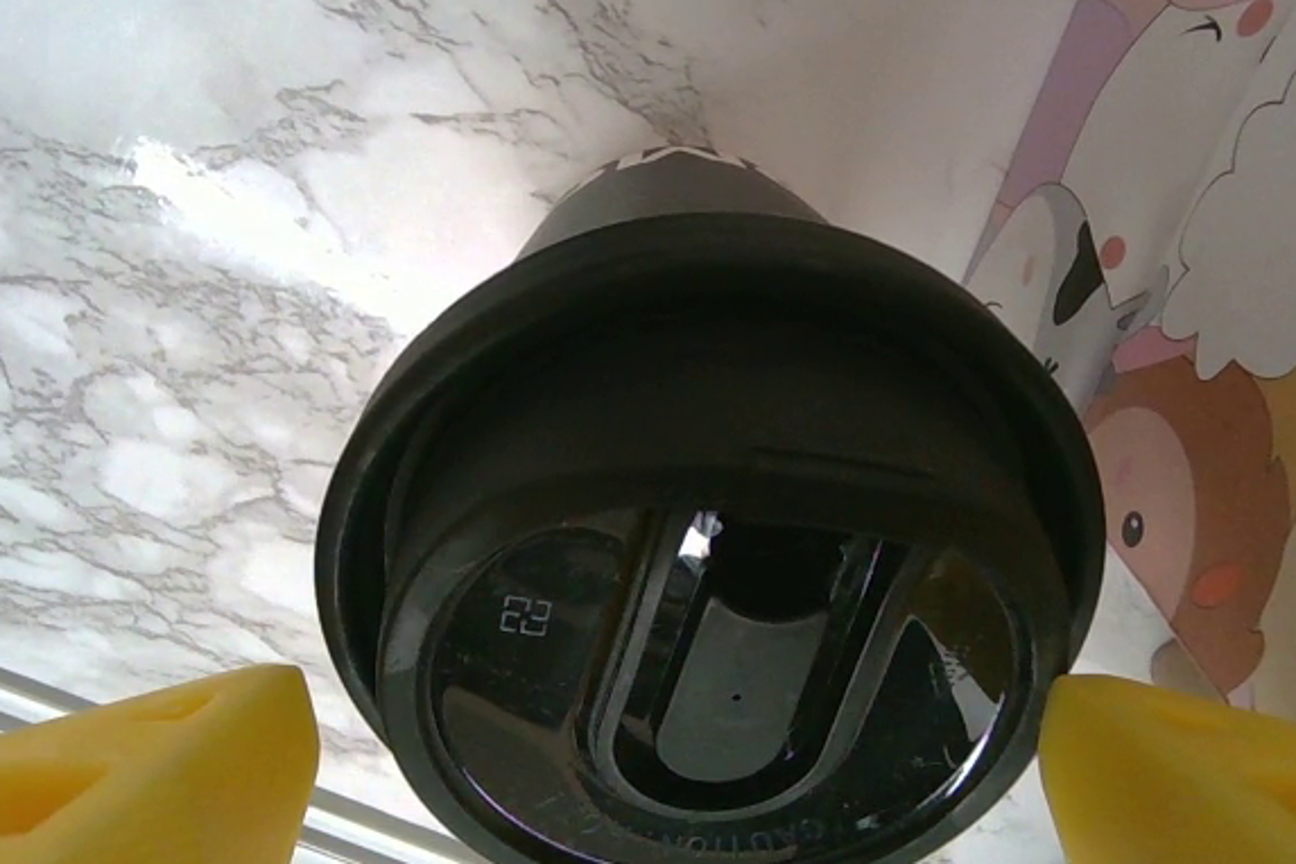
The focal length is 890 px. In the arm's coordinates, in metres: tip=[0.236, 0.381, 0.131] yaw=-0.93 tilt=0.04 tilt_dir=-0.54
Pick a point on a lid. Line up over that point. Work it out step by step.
Lid: at (711, 589)
Spot straight below the gripper: (679, 712)
Error right in the picture ≈ 0.003 m
Error up in the picture ≈ 0.019 m
Picture right, in the arm's axes = (cos(yaw), sin(yaw)) = (cos(-0.93), sin(-0.93)) = (0.598, -0.802)
Picture up, in the arm's axes = (-sin(yaw), cos(yaw)) = (0.802, 0.598)
Move = error right × picture right + error up × picture up = 0.003 × (0.598, -0.802) + 0.019 × (0.802, 0.598) = (0.017, 0.009) m
Target = tip + move = (0.236, 0.381) + (0.017, 0.009) = (0.253, 0.390) m
Length of the move = √(0.017² + 0.009²) = 0.019 m
Lined up to begin with (within 0.02 m)? 0.019 < 0.02, so yes
